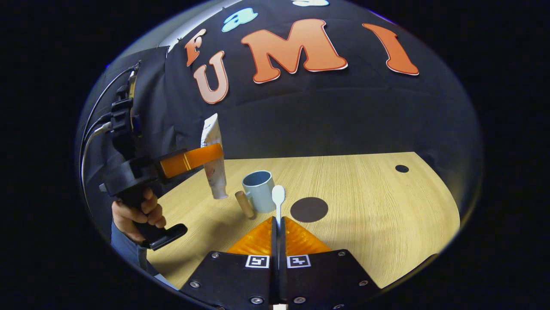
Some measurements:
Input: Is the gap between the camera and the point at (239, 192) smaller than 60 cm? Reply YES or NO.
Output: YES
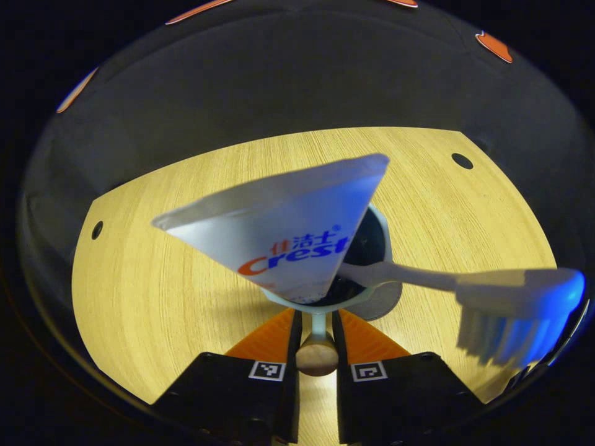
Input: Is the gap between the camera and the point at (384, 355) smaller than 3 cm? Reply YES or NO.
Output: NO
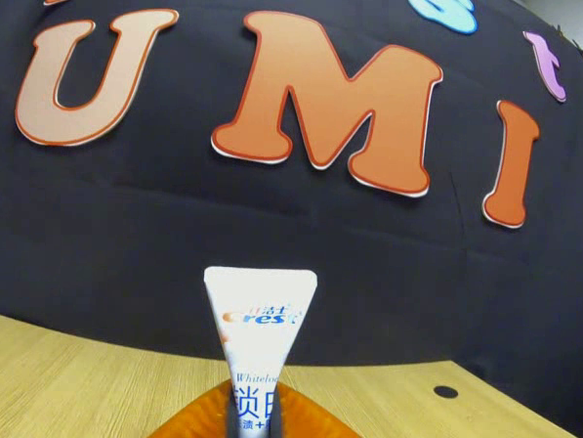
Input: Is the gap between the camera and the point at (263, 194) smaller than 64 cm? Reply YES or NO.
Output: YES
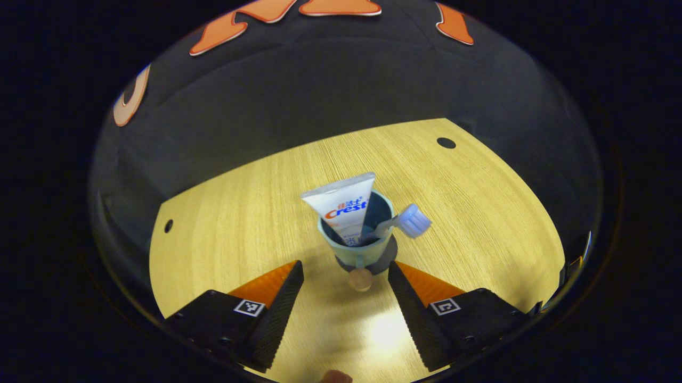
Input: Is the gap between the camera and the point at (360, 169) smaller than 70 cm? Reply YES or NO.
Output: YES
